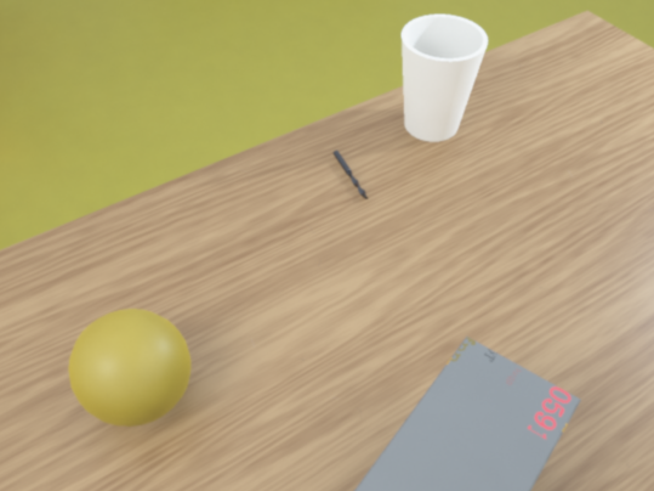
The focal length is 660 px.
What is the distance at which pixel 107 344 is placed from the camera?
347 millimetres

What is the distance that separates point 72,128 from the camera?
1.82 metres

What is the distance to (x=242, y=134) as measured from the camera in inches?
71.04

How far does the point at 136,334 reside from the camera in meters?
0.35

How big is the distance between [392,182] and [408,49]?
10.1 cm

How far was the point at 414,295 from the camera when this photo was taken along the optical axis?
452 millimetres

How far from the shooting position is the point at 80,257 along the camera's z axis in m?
0.48

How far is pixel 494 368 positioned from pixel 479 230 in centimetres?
18.1

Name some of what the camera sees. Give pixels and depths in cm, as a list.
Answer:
- box [450,486]: 29.0 cm
- cup [439,78]: 51.1 cm
- ball [130,367]: 34.3 cm

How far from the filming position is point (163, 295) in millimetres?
452

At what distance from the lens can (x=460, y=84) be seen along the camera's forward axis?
519 mm

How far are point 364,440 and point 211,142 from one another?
1489 millimetres

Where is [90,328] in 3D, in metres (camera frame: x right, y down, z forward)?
(-0.129, 0.046, 0.360)

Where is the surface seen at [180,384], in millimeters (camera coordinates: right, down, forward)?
(-82, 77, 363)
